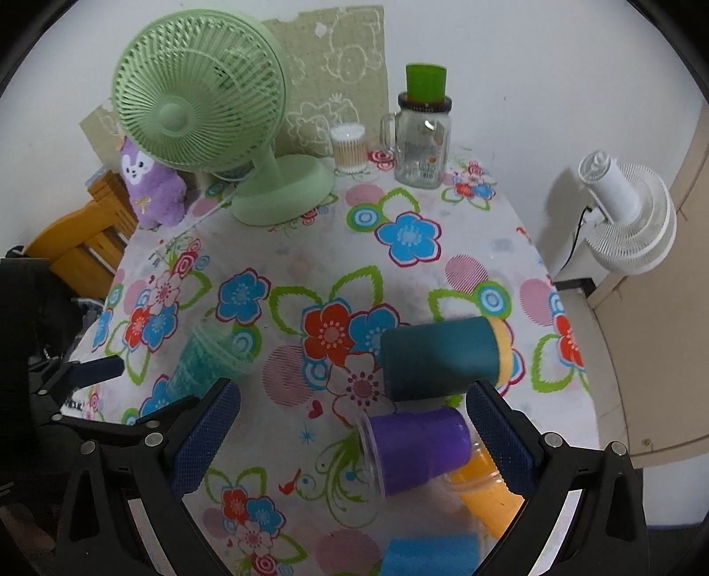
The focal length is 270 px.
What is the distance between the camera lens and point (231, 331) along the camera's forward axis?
0.294m

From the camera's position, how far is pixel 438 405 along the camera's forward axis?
23.2cm

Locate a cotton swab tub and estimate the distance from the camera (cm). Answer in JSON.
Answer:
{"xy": [348, 149], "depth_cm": 37.5}

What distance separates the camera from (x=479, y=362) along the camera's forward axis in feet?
0.646

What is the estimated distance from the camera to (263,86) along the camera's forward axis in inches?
7.05

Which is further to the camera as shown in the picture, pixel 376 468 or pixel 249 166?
pixel 249 166

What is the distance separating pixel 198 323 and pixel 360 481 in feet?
0.859

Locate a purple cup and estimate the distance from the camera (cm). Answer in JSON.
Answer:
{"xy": [417, 448], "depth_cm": 16.2}

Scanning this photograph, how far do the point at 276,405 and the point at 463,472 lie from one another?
0.600 feet

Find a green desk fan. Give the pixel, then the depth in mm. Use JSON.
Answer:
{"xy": [208, 107], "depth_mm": 176}

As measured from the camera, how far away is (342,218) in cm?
36.3

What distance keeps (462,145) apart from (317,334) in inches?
18.34

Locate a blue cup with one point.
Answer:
(432,556)

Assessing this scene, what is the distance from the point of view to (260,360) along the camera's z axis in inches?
10.74

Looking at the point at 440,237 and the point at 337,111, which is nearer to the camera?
the point at 440,237

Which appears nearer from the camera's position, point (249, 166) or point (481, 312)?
point (481, 312)

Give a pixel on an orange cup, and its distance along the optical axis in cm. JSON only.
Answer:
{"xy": [488, 501], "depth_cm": 14.7}

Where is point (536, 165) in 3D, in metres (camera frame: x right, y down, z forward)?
(0.435, -0.326, 0.474)

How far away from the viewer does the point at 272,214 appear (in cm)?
37.3

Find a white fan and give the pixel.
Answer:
(629,217)

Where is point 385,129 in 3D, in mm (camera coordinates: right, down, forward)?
(60, -314, 419)

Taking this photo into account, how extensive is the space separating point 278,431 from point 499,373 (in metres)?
0.207

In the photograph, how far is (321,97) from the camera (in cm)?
35.7
